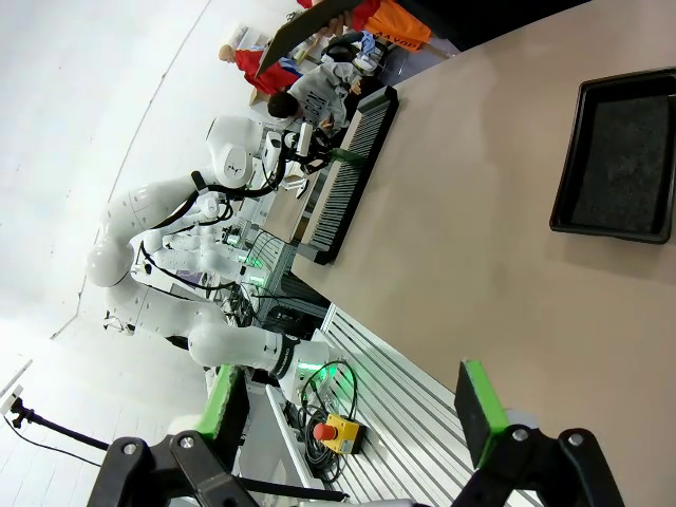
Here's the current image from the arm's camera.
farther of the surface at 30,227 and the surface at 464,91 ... The surface at 30,227
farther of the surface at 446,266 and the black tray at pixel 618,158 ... The surface at 446,266
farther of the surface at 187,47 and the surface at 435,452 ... The surface at 187,47
